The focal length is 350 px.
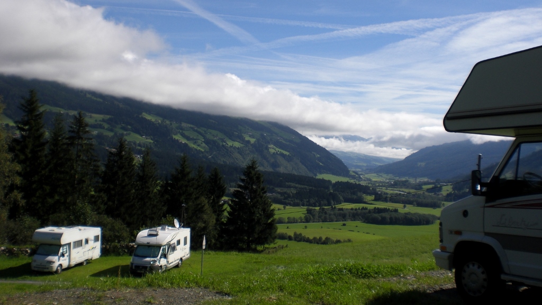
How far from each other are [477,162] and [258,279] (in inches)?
236

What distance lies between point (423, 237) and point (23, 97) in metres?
41.2

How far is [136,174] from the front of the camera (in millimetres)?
42188

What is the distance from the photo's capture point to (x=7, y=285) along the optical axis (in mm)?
14250

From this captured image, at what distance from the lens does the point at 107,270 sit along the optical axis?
2194 cm

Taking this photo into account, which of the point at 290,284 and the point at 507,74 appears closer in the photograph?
the point at 507,74

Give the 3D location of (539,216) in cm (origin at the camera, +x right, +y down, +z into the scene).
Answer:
(438, 105, 575)

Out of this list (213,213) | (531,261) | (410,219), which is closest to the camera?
(531,261)

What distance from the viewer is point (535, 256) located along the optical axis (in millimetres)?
5777

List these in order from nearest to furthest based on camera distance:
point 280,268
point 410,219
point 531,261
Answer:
point 531,261 < point 280,268 < point 410,219

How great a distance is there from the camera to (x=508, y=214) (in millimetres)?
6172

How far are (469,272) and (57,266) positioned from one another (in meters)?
22.3

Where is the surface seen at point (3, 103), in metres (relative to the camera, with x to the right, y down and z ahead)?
(-21.72, -3.97, 28.66)

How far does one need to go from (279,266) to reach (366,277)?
7.16 meters

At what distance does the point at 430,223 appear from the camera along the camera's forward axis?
69250 millimetres

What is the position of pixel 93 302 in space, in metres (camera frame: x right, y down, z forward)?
(-3.59, 3.04, 7.15)

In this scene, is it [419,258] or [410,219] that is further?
[410,219]

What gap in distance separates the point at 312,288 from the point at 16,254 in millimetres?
26004

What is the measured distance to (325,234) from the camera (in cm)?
6425

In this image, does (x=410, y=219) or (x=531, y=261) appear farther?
(x=410, y=219)

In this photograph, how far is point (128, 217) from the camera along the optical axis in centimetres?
4006

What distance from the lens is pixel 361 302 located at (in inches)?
266

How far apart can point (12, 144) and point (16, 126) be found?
3.59 m
